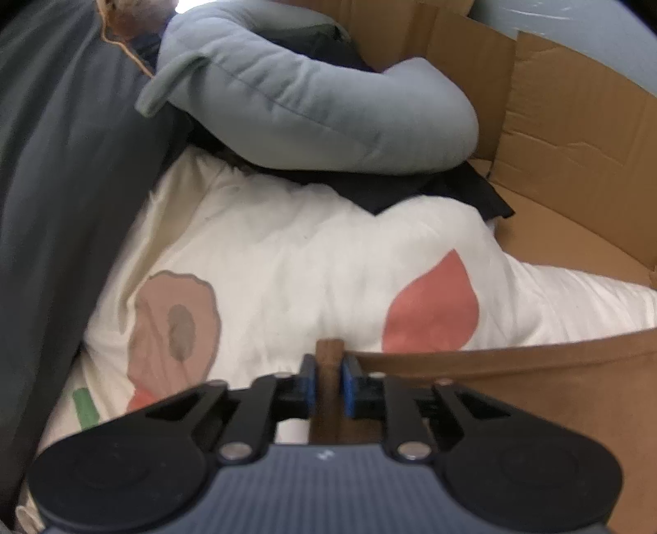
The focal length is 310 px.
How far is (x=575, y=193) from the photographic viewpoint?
0.896 feet

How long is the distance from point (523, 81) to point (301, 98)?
270mm

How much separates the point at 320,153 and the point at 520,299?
0.176 metres

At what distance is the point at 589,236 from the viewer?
0.281m

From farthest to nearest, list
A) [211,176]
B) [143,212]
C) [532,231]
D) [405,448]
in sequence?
[532,231] → [211,176] → [143,212] → [405,448]

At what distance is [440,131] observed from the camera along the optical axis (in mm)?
186

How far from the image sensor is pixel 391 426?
2.75 inches

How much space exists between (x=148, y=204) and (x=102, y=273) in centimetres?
6.0

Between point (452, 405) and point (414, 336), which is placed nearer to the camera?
point (452, 405)

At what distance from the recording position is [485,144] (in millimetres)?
321

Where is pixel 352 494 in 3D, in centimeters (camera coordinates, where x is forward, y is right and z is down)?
(4.7, 0.4, 3.7)

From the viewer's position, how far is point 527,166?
0.976 ft

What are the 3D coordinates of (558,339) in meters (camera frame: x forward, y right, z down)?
(0.180, 0.172, 0.035)

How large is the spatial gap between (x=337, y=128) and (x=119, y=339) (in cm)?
19.7

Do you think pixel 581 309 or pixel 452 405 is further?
pixel 581 309

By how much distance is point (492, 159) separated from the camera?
0.337 metres

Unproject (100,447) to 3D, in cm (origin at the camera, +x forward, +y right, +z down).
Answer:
(5.0, -5.4, 3.6)

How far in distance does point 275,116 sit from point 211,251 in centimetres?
9.3

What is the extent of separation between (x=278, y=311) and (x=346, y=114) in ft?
0.395

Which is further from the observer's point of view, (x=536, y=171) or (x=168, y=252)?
(x=536, y=171)

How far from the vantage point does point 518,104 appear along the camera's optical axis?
24.9 cm

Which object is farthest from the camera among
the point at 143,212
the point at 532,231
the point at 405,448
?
the point at 532,231

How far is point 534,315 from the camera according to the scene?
0.193m
